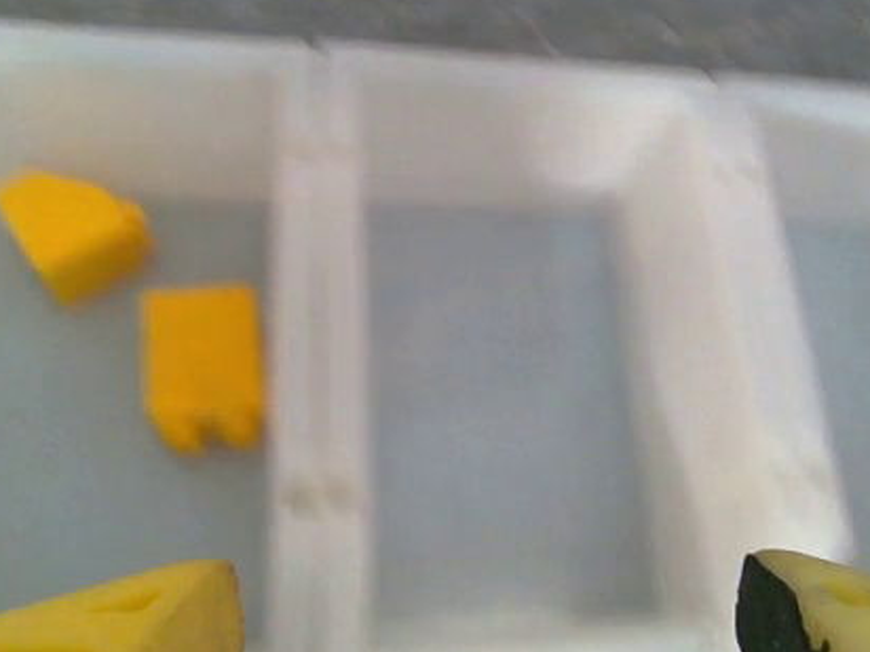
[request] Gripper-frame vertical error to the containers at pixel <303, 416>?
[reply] Go 37mm down.
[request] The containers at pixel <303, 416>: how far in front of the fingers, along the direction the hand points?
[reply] Approximately 89mm.
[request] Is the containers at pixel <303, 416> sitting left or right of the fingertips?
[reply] Left, no doubt.
